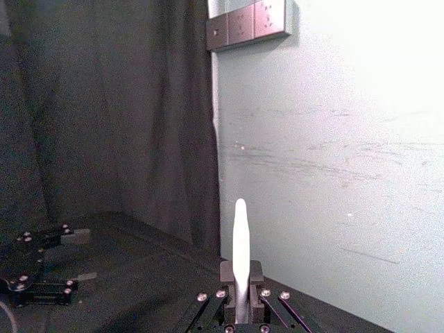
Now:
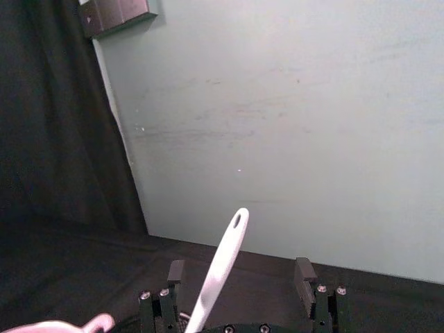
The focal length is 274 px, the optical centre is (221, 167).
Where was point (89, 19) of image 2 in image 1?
[215, 32]
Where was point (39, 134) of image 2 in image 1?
[145, 135]
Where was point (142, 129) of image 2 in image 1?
[242, 148]
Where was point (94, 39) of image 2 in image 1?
[213, 53]
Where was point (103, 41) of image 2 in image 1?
[222, 56]
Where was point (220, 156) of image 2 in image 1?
[329, 194]
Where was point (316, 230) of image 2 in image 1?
out of view
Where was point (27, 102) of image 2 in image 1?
[141, 103]
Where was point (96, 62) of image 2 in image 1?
[210, 74]
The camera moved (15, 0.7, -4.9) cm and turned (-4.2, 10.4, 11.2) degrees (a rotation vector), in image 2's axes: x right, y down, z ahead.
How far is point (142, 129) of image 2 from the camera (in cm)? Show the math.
Match in image 1: (242, 148)
Lens distortion: small
Without the rotation = (242, 148) rotated by (4.2, -10.4, -11.2) degrees = (186, 129)
Parallax in x = 186 - 142 = 44 px
Pixels from centre = 186 - 221 = -35 px
Depth = (focal length * move right - pixels from centre * move ahead) / parallax = (274 * 15 - (-35) * (-4.9)) / 44 = (4110 - 171.5) / 44 = 3938.5 / 44 = 89.5 cm
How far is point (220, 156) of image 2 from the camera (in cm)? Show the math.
Match in image 1: (329, 194)
Lens distortion: small
Without the rotation = (329, 194) rotated by (4.2, -10.4, -11.2) degrees = (276, 157)
Parallax in x = 276 - 220 = 56 px
Pixels from centre = 276 - 221 = 55 px
Depth = (focal length * move right - pixels from centre * move ahead) / parallax = (274 * 15 - 55 * (-4.9)) / 56 = (4110 - (-269.5)) / 56 = 4379.5 / 56 = 78.2 cm
